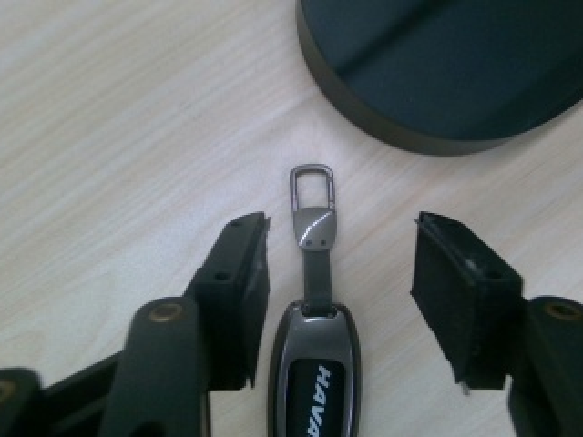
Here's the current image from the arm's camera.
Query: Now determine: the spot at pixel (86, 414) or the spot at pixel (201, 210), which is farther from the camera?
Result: spot at pixel (201, 210)
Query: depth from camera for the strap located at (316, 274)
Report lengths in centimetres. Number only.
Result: 17.9
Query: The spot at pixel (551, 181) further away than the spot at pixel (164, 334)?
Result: yes
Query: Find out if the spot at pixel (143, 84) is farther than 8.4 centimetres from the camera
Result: yes
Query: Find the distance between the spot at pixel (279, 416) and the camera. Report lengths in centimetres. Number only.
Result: 16.7
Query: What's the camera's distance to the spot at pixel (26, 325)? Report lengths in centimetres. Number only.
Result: 18.8
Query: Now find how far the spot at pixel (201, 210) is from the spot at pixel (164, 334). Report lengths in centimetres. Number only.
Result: 13.3
